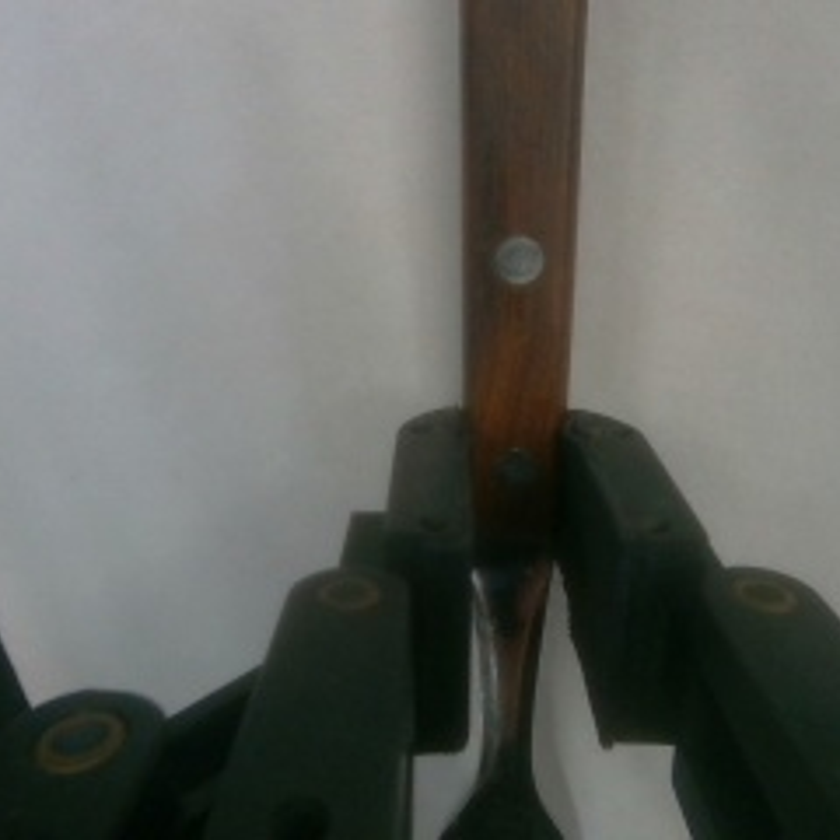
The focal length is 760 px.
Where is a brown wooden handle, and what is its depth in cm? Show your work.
Position in the image: (512, 173)
Opposite edges: (467, 273), (572, 273)
Apparent size = 572 - 467 = 105 px
True size ≈ 1.1 cm
Distance = focal length × true size / apparent size = 760 × 1.1 / 105 = 8.0 cm
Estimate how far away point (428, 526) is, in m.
0.074
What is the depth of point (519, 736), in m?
0.096
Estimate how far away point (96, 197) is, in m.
0.121
